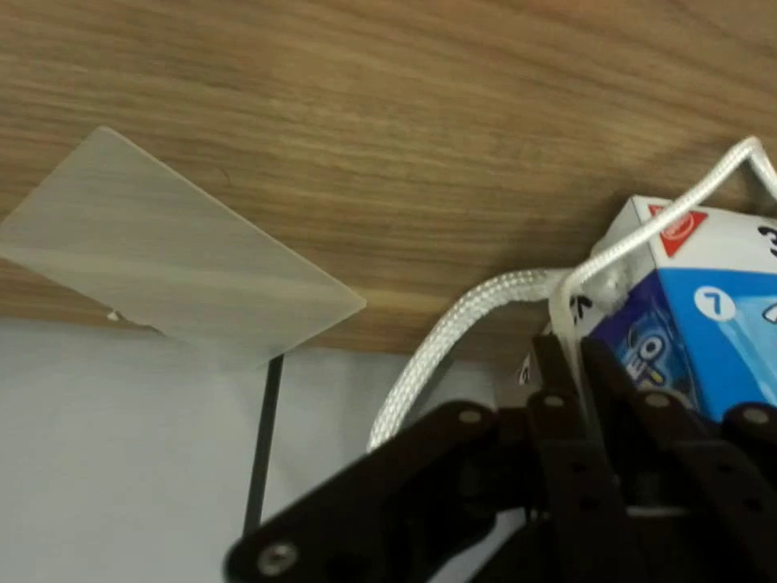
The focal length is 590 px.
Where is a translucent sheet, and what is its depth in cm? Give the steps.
Location: (116, 229)
Edge pixels: (42, 182), (290, 348)
Size in pixels = √((290 - 42)² + (348 - 182)²) = 298 px
Real size ≈ 13.4 cm
Distance = focal length × real size / size in pixels = 590 × 13.4 / 298 = 26.5 cm
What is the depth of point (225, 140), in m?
0.215
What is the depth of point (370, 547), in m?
0.088
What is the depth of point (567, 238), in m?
0.270
